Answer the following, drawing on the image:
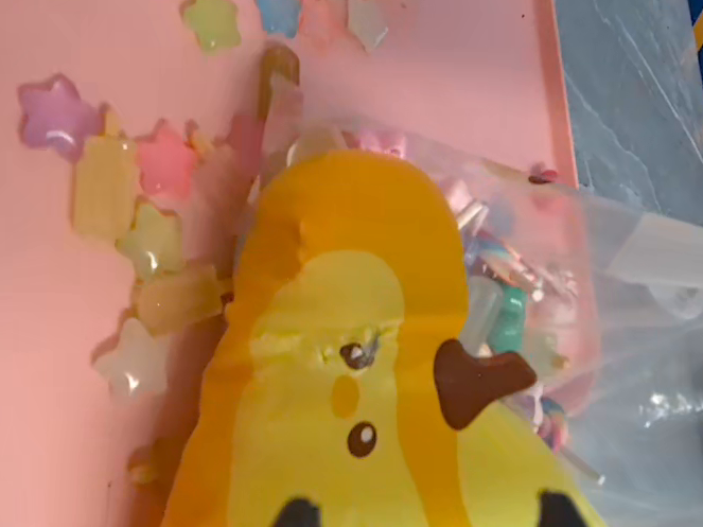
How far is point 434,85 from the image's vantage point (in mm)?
324

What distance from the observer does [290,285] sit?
0.183 meters

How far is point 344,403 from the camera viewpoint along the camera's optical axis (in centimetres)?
17.8

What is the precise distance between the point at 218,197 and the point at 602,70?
0.341m

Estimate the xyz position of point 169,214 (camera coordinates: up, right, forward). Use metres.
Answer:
(0.016, -0.054, 0.225)

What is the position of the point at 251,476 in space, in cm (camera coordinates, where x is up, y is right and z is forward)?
(-4.4, -2.1, 17.9)

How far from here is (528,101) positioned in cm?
38.5

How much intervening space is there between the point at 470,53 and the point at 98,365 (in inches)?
8.88

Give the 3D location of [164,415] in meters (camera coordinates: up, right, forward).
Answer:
(-0.038, -0.052, 0.223)

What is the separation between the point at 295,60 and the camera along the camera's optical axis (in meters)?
0.263

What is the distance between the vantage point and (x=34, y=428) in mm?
198

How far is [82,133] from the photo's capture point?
0.207 m

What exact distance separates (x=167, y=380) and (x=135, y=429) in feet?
0.048

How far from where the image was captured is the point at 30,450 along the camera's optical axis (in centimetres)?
19.7

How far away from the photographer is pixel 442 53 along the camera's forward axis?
33.1 centimetres
